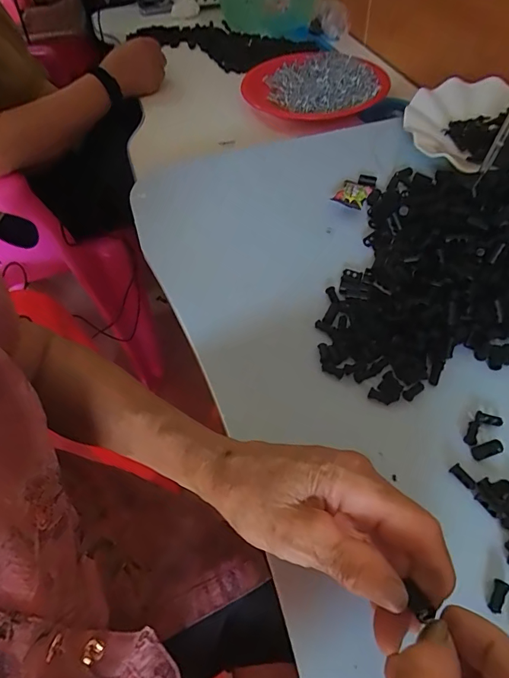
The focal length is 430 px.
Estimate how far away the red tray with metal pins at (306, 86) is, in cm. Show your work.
Edge pixels: (240, 90), (390, 83)
True size ≈ 24.9 cm
Size in the image = √((390 - 240)² + (90 - 83)²) = 150 px
Depth = focal length · true size / size in the image = 430 · 24.9 / 150 = 71.4 cm
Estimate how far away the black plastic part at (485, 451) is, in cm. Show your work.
Edge pixels: (471, 455), (502, 444)
True size ≈ 2.1 cm
Size in the image = √((502 - 471)² + (455 - 444)²) = 33 px
Depth = focal length · true size / size in the image = 430 · 2.1 / 33 = 27.4 cm
